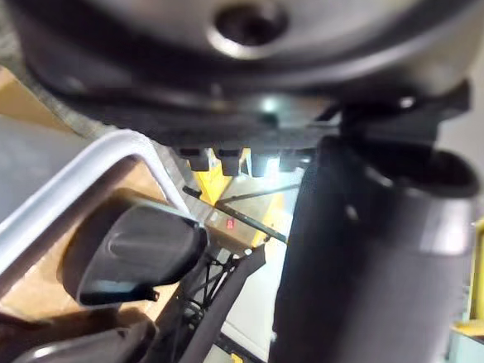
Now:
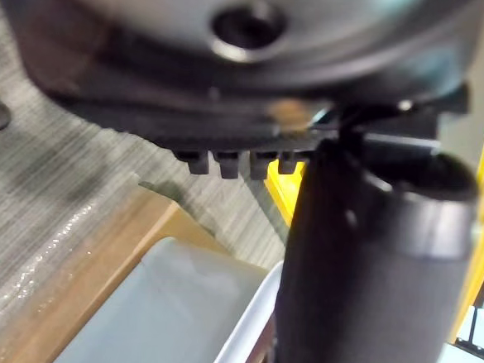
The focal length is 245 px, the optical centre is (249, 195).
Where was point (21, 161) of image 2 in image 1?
out of view
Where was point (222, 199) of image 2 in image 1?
hidden
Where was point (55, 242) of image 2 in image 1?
out of view
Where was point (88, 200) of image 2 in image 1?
out of view
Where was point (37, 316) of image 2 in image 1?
out of view
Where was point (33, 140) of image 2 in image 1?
out of view
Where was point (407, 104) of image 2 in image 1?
moved
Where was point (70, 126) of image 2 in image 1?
out of view
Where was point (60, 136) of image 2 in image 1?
out of view
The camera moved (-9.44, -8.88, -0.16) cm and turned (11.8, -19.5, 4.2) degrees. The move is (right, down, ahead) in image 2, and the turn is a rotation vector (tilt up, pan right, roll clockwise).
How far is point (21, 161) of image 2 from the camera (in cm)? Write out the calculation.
Match in image 1: out of view, so can't triangulate
Depth ~ 52.9 cm
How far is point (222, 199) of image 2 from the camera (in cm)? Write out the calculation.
Match in image 1: hidden, so can't triangulate
Depth ~ 102.4 cm
